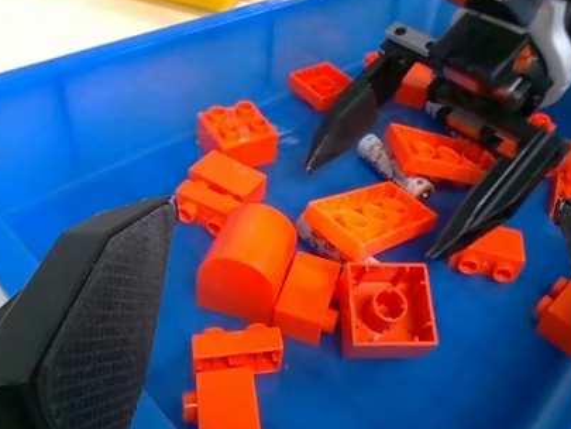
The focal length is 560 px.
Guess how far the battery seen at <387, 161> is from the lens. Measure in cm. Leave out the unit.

27.8

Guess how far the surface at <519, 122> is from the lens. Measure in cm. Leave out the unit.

25.0

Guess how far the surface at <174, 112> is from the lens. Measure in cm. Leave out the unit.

27.8

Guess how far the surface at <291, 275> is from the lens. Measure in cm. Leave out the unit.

21.2

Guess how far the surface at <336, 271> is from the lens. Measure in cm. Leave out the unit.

21.5

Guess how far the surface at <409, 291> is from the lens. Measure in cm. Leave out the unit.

21.2

